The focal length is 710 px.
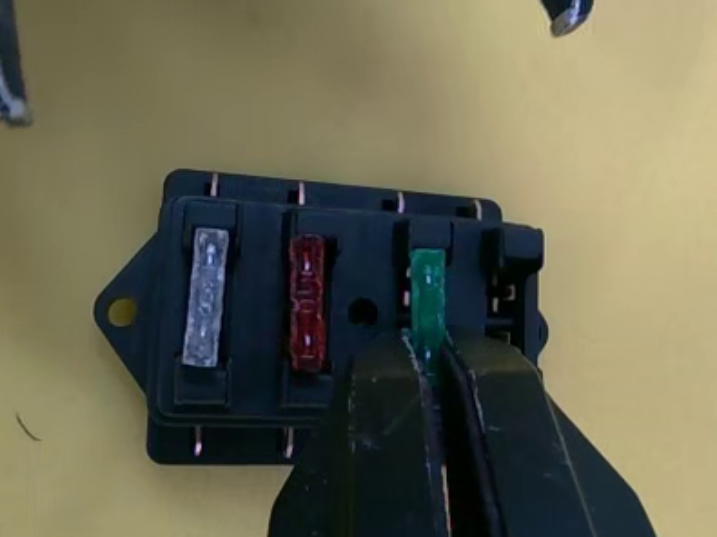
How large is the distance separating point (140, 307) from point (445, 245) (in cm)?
5.5

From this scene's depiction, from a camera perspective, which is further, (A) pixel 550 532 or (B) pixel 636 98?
(B) pixel 636 98

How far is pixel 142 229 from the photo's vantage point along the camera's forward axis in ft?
0.434

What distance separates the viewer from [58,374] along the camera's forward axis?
0.410 ft

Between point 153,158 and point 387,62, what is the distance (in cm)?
5.1

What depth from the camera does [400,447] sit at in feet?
0.219

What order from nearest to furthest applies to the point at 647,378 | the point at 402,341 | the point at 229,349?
1. the point at 402,341
2. the point at 229,349
3. the point at 647,378

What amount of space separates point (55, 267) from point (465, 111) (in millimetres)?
86

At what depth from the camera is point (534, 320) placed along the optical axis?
0.129 metres

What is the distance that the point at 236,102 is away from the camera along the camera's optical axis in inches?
5.50

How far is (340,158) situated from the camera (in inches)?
5.62

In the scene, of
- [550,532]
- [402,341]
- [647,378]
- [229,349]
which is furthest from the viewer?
[647,378]

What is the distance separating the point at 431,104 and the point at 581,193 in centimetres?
3.8

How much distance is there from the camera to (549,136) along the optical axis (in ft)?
0.500

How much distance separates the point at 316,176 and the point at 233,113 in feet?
0.066

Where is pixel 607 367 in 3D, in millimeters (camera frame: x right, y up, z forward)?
(52, -21, 146)

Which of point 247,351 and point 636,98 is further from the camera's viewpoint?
point 636,98

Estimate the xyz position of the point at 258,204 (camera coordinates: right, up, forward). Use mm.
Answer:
(-18, 11, 126)

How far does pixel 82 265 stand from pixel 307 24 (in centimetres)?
6.5

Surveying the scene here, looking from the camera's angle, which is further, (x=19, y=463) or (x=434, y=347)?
(x=19, y=463)

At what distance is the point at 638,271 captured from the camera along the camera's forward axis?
0.152 metres

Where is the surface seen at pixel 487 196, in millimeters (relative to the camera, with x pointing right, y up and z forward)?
(27, 15, 148)

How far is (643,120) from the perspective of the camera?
15.8 cm
